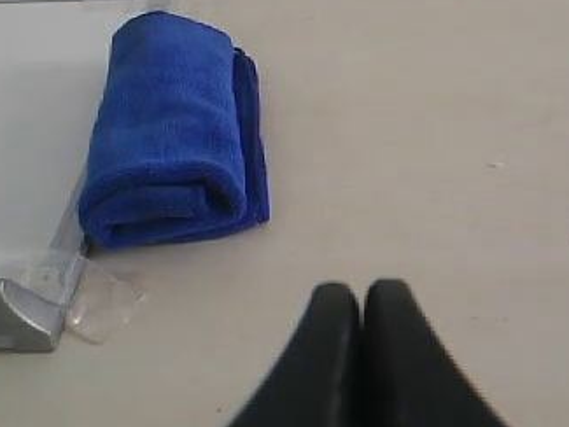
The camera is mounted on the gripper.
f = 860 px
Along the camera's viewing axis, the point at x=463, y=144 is 17.1 in out.
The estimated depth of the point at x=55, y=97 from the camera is 19.6 in.
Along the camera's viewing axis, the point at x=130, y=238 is 15.4 in out.
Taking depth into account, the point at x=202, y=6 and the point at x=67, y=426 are 12.5 in apart.
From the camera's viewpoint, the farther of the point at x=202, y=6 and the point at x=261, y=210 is the point at x=202, y=6.
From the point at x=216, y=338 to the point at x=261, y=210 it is 2.7 in.
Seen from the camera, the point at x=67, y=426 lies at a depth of 13.1 in.
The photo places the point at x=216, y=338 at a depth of 14.0 in.
